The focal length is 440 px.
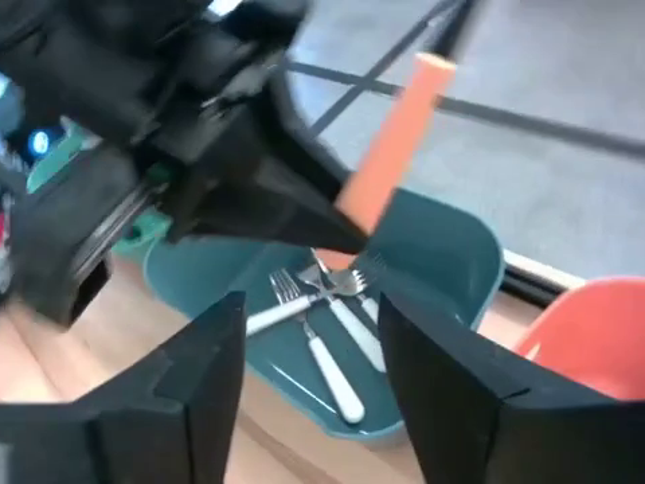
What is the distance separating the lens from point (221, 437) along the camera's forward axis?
0.247 ft

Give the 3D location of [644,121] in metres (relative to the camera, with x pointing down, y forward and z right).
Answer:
(-0.399, 1.545, 1.061)

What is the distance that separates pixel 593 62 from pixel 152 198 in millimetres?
2064

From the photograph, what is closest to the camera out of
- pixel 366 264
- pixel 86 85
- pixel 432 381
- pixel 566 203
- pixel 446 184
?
pixel 432 381

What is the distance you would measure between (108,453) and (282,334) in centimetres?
41.5

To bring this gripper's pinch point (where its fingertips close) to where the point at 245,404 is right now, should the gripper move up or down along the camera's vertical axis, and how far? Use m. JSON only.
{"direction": "down", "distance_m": 0.135}

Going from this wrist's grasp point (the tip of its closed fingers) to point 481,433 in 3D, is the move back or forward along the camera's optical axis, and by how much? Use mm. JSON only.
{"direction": "back", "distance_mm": 41}

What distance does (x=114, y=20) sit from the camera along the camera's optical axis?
0.465ft

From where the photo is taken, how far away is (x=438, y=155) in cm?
166.9

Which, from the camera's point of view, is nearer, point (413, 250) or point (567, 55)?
point (413, 250)

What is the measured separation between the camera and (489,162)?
5.231 feet

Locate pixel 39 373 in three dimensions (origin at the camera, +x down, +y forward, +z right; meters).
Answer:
(0.155, 0.487, -0.334)

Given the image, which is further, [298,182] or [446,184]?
[446,184]

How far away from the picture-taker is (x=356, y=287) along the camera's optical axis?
17.43 inches

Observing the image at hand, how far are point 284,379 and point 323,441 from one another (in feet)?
0.213

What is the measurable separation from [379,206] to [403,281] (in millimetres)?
278

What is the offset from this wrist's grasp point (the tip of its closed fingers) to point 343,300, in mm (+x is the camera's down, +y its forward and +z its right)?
(40, 333, 19)

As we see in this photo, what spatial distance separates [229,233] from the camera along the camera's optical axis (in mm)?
180

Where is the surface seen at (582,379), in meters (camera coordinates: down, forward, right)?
(0.103, 0.347, 0.194)

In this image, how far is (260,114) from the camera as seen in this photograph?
18.0 cm

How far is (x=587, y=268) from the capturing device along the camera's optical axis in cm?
128.3

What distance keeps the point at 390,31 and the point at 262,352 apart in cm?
217.2

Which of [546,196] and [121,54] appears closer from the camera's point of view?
[121,54]

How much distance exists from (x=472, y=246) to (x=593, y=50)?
1891 millimetres

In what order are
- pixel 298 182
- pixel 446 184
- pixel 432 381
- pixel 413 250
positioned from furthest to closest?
pixel 446 184, pixel 413 250, pixel 298 182, pixel 432 381

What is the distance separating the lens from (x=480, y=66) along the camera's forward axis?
1916mm

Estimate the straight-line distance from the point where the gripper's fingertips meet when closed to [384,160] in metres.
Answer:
0.070
